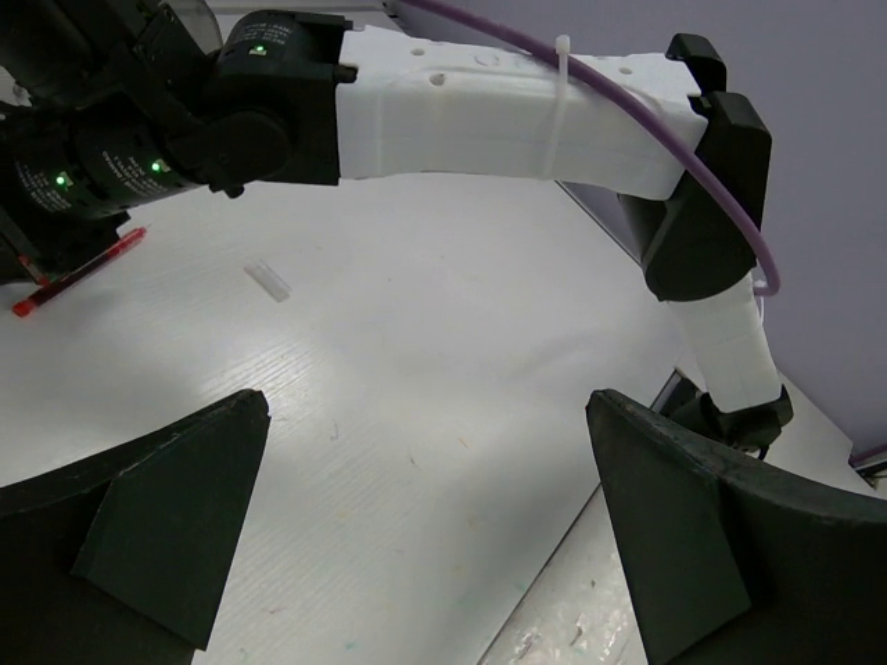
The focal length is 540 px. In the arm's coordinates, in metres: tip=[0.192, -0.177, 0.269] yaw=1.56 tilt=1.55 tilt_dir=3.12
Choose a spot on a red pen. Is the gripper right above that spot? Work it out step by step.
Red pen: at (42, 297)
Going straight down, the gripper lands at: (255, 600)
Error right in the picture ≈ -0.183 m
Error up in the picture ≈ 0.174 m
Picture right, in the arm's axes = (cos(yaw), sin(yaw)) = (cos(1.56), sin(1.56)) = (0.011, 1.000)
Picture up, in the arm's axes = (-sin(yaw), cos(yaw)) = (-1.000, 0.011)
Move = error right · picture right + error up · picture up = -0.183 · (0.011, 1.000) + 0.174 · (-1.000, 0.011) = (-0.176, -0.181) m
Target = tip + move = (0.192, -0.177) + (-0.176, -0.181) = (0.016, -0.358) m
Length of the move = √((-0.176)² + (-0.181)²) = 0.252 m
Lined up (within 0.02 m)? 0.252 ≥ 0.02, so no
